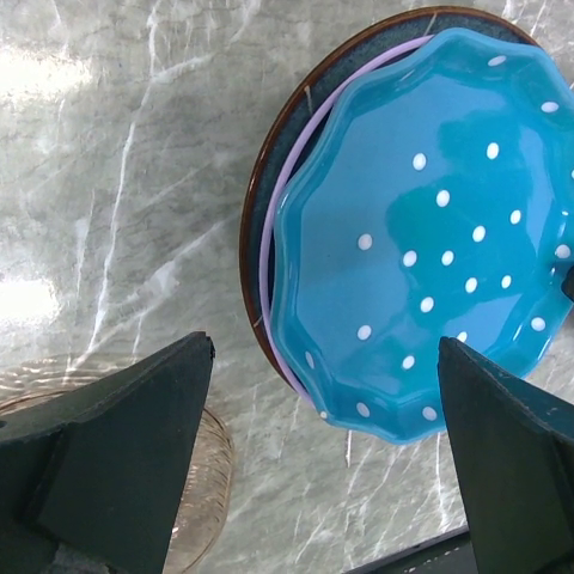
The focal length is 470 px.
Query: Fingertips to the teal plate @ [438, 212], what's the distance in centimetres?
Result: 10.8 centimetres
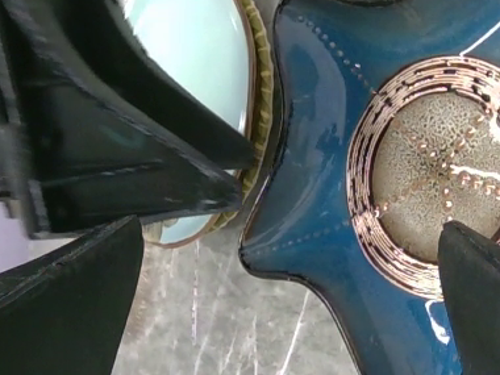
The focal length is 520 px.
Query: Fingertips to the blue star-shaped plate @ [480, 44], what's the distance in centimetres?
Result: 11.9 centimetres
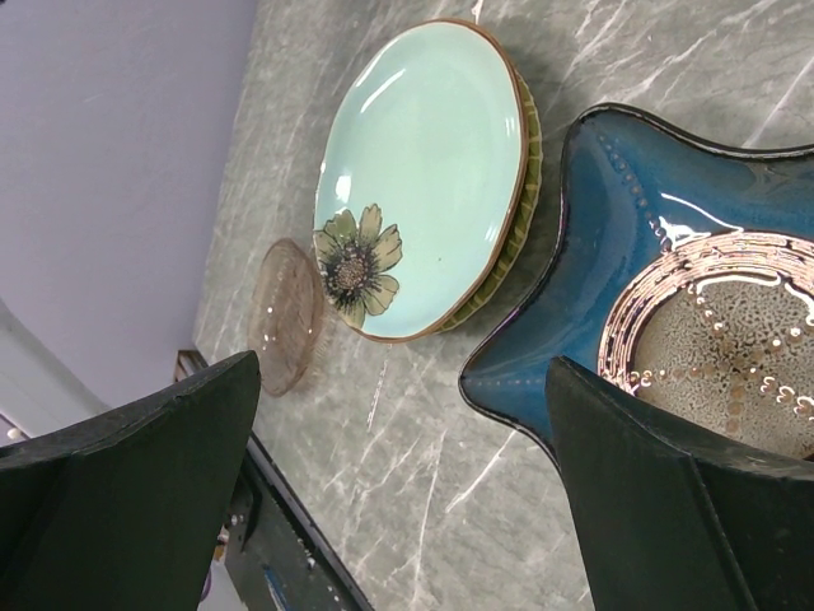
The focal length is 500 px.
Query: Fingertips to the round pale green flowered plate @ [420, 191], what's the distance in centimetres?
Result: 19.4 centimetres
